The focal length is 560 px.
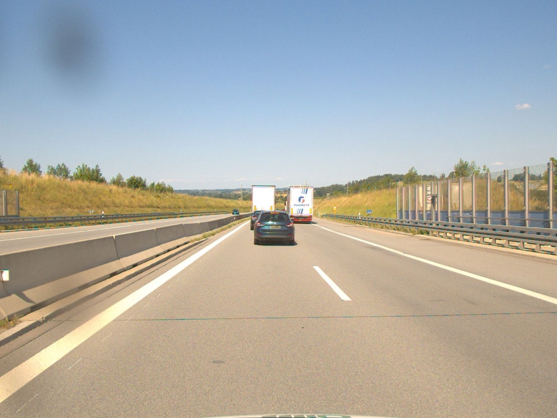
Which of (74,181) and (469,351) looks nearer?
(469,351)

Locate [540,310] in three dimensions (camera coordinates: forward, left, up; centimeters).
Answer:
(871, -404, -149)

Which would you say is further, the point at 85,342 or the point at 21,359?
the point at 85,342

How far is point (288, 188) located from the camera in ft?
201

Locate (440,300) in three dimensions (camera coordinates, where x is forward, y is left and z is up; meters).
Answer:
(9.82, -2.82, -1.52)

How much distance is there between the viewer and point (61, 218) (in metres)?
48.5

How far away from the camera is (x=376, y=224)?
5003cm

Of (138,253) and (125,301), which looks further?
(138,253)

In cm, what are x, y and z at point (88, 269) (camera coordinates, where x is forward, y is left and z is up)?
(1064, 361, -109)

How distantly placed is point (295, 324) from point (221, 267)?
7.42m

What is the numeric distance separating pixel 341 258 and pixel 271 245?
6.30 metres

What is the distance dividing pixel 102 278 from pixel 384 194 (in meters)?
65.4

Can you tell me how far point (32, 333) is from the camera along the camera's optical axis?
6.77m

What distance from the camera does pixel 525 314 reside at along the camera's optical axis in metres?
8.43

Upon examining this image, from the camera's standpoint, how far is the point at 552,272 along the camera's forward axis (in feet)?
46.2

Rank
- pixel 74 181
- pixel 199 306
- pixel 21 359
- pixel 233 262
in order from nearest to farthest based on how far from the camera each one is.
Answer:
pixel 21 359
pixel 199 306
pixel 233 262
pixel 74 181

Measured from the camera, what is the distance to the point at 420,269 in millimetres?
14749

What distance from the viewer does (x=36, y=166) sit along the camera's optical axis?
2737 inches

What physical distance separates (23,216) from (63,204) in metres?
11.4

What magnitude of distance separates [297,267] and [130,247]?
436 centimetres

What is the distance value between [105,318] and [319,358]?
11.1 ft

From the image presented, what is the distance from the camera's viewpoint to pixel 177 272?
535 inches

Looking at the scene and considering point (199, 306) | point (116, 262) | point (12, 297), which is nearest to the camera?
point (12, 297)
